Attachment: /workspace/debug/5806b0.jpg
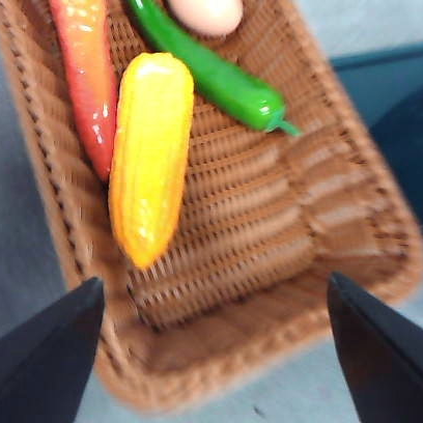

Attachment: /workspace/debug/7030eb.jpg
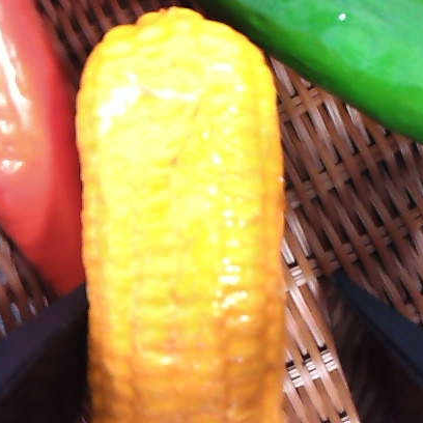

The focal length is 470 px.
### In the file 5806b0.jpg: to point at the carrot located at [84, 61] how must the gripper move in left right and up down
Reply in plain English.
Shift 3.3in left and 1.4in up.

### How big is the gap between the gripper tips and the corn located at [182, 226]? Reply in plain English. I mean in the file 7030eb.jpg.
Estimated at 1.5in.

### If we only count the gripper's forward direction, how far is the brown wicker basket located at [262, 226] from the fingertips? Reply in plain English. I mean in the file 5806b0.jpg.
About 7.3in.

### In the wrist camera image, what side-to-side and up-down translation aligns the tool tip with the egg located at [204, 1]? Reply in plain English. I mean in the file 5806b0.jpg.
Shift it 0.4in left and 2.7in up.

